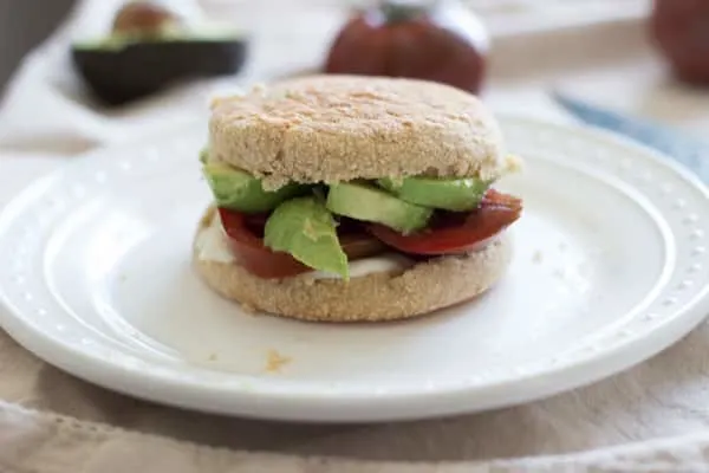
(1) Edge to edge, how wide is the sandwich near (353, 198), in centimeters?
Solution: 9.2 cm.
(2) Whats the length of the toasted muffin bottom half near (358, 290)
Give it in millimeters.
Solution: 87 mm.
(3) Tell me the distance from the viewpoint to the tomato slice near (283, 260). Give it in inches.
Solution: 21.2 in.
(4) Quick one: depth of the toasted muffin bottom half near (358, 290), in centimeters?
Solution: 53.5 cm.
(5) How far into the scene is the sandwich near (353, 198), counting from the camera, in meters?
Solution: 0.531 m.
